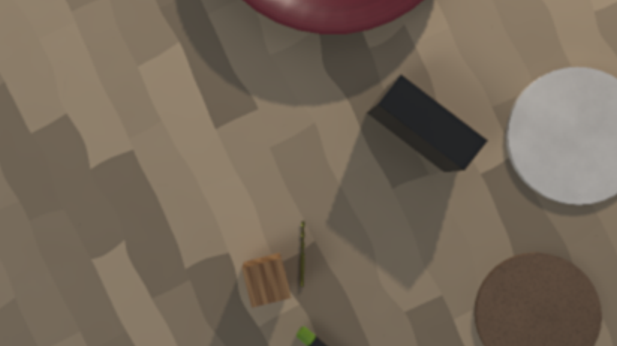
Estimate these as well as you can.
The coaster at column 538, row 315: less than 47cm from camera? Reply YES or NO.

YES

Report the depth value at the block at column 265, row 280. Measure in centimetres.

31.6cm

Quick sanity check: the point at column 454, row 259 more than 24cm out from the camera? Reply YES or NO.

YES

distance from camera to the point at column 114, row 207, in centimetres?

33.5cm

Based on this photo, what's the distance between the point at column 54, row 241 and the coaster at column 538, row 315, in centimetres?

36.5cm

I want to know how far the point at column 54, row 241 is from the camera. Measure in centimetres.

33.0cm

